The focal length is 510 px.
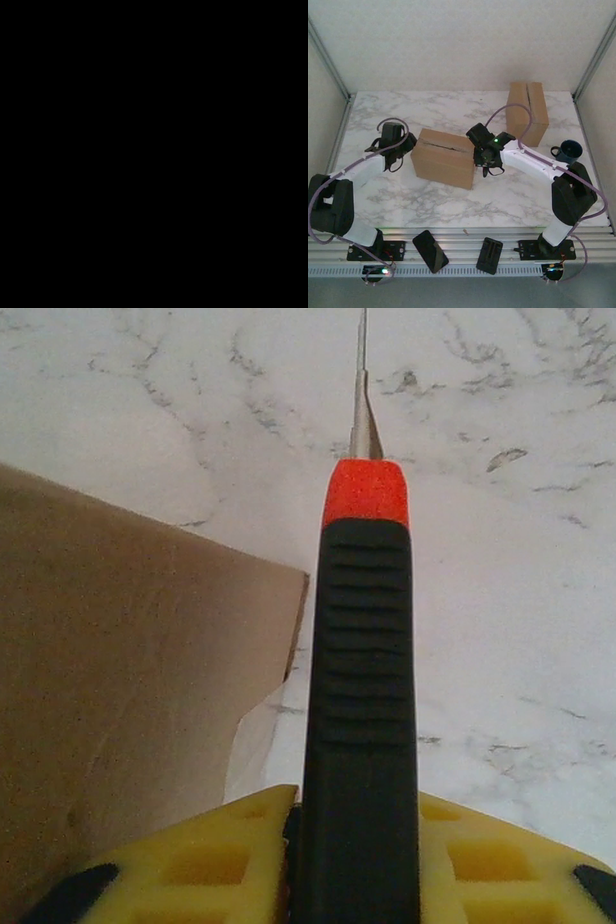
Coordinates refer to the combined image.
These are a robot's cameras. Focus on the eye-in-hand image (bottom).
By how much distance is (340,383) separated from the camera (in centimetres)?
18.4

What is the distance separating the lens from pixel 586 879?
0.194ft

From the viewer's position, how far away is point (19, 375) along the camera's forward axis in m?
0.202

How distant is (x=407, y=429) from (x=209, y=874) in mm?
159

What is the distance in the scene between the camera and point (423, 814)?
0.260 feet

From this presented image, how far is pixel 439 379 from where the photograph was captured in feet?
0.587

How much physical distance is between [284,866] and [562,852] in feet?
0.124

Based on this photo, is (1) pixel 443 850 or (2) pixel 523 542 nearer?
(1) pixel 443 850

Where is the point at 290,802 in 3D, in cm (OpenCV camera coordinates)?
(-0.3, 3.1, 8.4)

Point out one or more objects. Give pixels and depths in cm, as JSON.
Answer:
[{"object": "black utility knife", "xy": [358, 695], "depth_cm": 6.9}]

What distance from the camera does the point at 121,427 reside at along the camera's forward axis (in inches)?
7.76

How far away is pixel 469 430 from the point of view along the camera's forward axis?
0.585ft

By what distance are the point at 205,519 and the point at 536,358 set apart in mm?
134

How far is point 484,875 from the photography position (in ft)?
0.231

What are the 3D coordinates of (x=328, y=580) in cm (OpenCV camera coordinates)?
(0.3, -0.5, 7.5)

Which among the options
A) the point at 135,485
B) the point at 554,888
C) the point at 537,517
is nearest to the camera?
the point at 554,888

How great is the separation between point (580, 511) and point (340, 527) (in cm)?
13.5

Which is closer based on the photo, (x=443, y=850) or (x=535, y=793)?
(x=443, y=850)
